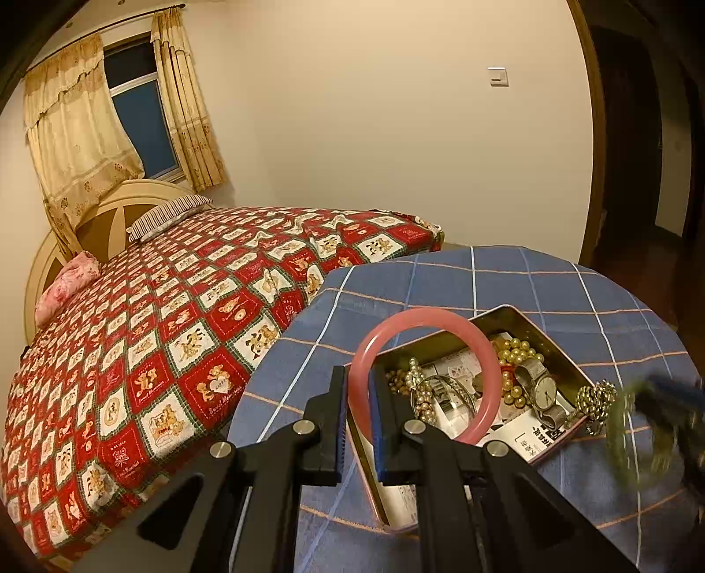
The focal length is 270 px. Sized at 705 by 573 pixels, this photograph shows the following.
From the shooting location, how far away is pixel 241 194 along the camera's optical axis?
2.13 metres

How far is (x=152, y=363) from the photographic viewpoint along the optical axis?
0.34 metres

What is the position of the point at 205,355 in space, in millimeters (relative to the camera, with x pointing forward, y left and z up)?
(350, 221, -76)

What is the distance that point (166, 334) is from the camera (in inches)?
15.63

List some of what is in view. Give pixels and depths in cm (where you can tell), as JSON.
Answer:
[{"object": "pink bangle", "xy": [422, 315]}, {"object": "red-quilted bed", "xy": [185, 335], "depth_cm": 38.6}]

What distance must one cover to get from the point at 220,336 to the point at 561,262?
56.6cm

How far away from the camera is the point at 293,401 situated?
10.35 inches

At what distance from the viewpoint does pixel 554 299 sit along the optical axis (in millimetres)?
303

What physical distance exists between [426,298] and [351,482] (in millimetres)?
252

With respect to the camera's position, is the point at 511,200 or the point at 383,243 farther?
the point at 511,200

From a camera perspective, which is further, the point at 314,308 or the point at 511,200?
the point at 511,200

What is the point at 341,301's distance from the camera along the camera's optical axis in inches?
14.48

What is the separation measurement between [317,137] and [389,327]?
194.3 centimetres

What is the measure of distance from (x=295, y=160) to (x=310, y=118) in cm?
41.1

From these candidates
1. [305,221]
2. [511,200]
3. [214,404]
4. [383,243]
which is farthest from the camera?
[511,200]

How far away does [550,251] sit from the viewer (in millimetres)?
1119

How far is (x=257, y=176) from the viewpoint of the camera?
218.2 centimetres

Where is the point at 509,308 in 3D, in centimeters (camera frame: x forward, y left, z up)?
(25.5, -16.4, -0.5)
